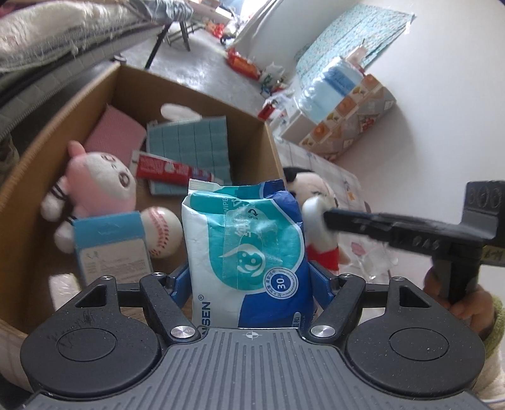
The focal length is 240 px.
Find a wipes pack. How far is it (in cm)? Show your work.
Pixel: (244, 237)
Edges: (188, 261), (304, 249)
Size in the image = √((304 - 188)² + (261 - 249)²) = 117 px
True size ≈ 6.1 cm
Depth = focal length · true size / size in the image = 240 · 6.1 / 117 = 12.5 cm
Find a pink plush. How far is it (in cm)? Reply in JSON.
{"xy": [98, 184], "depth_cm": 19.1}
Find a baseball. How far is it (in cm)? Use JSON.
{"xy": [162, 225], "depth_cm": 22.6}
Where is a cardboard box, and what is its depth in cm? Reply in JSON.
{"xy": [371, 100], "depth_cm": 87.2}
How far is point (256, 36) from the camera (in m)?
2.077
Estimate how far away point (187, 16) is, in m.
0.951
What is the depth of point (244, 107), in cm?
166.5
